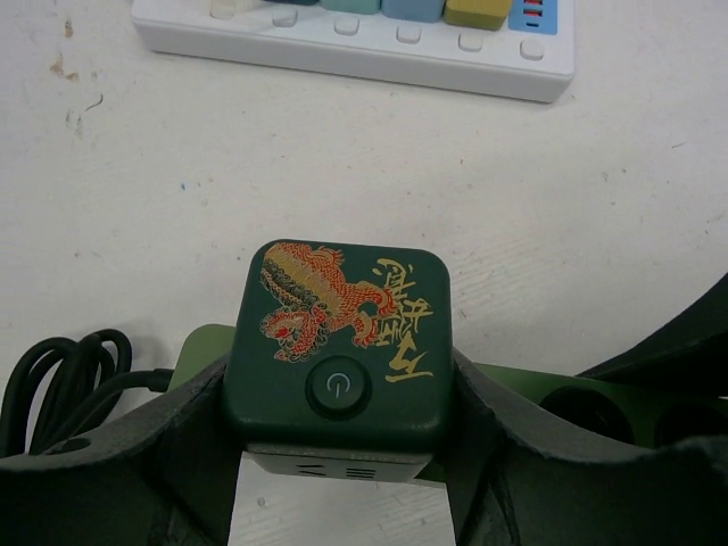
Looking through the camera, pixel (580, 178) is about 30.5cm away.
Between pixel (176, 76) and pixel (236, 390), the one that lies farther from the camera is pixel (176, 76).
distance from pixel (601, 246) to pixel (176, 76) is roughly 31.5cm
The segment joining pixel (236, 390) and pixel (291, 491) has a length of 17.2cm.
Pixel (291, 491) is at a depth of 24.8cm.
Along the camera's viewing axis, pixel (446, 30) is 29.5cm out.
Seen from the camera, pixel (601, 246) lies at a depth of 29.3cm.
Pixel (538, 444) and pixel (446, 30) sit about 29.7cm from each other.
